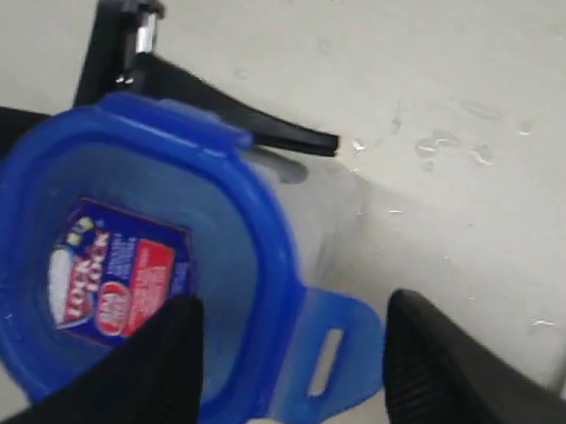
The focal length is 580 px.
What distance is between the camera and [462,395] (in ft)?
0.257

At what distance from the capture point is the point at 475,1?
0.295 meters

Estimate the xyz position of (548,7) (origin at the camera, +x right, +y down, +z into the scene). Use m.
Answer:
(0.130, -0.100, 0.287)

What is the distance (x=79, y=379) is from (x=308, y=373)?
7.0cm

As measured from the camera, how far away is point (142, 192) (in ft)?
0.478

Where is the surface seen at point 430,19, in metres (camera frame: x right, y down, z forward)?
(0.076, -0.100, 0.300)

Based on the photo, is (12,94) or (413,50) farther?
(12,94)

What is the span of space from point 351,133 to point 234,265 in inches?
7.18

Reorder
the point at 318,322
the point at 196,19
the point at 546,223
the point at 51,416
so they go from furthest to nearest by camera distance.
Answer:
the point at 196,19
the point at 546,223
the point at 318,322
the point at 51,416

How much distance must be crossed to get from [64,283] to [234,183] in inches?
2.29

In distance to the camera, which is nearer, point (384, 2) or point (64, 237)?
point (64, 237)

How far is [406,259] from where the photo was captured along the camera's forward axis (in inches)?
11.73

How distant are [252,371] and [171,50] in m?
0.245

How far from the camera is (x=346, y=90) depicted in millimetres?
309

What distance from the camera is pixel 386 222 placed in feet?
0.989

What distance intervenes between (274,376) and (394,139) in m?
0.191

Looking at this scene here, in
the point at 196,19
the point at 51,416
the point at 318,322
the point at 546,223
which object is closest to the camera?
the point at 51,416

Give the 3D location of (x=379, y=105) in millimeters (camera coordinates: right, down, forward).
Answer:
(50, -56, 305)

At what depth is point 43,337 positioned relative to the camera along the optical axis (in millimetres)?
157

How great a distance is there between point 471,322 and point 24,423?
25.3cm

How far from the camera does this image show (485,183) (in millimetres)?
290

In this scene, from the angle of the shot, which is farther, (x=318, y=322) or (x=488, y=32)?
(x=488, y=32)

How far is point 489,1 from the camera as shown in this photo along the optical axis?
294 millimetres
